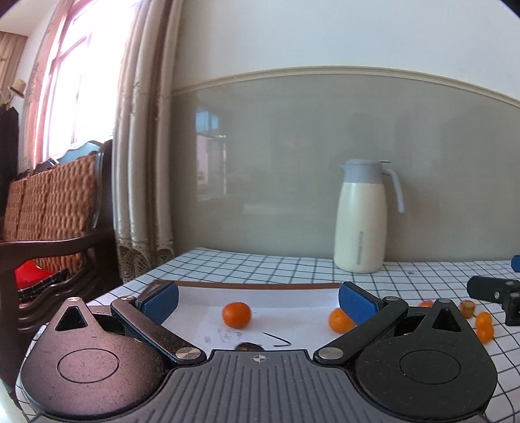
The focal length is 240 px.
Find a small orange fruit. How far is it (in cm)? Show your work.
Pixel: (235, 313)
Edges: (222, 315), (251, 315)
Apparent span = 251 - 222 = 29 px
True span ≈ 4.1 cm
Depth = focal length * true span / apparent span = 240 * 4.1 / 29 = 33.9 cm
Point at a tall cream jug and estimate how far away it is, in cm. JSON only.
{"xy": [360, 243], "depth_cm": 52.5}
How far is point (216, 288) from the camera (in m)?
0.389
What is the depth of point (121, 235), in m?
0.684
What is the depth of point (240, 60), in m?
0.663
